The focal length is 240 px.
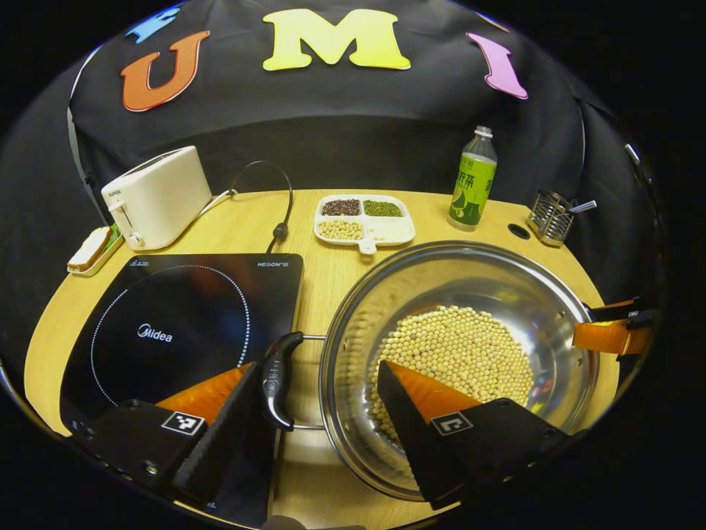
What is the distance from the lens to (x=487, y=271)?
0.22 meters

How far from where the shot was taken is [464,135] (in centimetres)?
45.8

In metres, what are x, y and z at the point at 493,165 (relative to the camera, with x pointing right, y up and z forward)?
(0.218, 0.169, 0.280)

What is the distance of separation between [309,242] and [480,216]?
0.28 meters

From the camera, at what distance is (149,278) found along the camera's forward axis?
0.20 metres

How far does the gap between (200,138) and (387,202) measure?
472 mm

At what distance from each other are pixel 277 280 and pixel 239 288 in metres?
0.04

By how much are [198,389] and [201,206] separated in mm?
448

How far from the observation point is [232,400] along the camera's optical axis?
0.09 m

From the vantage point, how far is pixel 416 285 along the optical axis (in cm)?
22.0

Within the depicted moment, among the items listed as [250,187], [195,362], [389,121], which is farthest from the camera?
[250,187]

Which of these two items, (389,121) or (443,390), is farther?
(389,121)

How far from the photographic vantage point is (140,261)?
0.22 meters

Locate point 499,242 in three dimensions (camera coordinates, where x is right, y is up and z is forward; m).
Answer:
(0.249, 0.043, 0.340)

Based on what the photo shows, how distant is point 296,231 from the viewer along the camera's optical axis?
1.171 feet

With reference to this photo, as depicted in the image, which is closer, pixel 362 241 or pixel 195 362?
pixel 195 362

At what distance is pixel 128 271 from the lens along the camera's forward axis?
0.665ft

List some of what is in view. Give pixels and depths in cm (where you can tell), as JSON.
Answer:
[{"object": "black induction cooktop", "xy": [180, 331], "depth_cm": 15.6}, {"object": "wire holder", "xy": [549, 218]}, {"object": "steel pot", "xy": [445, 272], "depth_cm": 22.4}, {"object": "green bottle", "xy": [473, 184], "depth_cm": 30.5}, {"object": "white toaster", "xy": [158, 195], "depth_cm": 26.2}]
